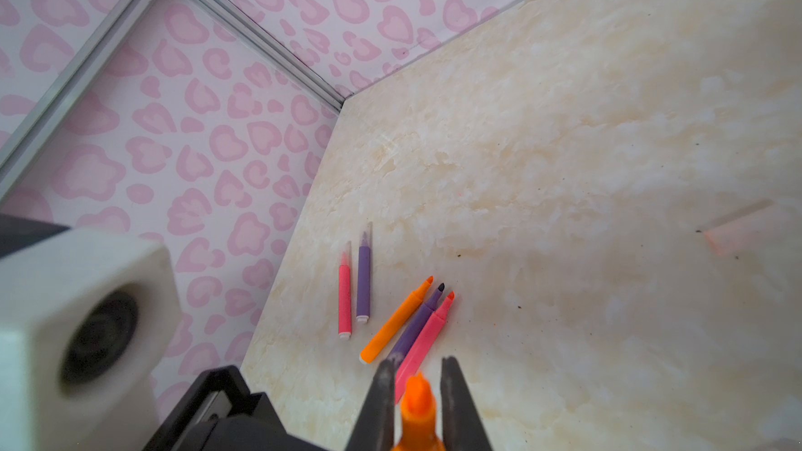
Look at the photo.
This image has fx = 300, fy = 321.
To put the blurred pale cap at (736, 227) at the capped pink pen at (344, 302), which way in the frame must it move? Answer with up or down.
Down.

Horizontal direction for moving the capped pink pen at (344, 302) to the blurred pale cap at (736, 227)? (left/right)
Right.

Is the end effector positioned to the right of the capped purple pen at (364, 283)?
Yes.

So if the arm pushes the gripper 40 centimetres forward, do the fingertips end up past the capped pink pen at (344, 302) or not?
Yes.

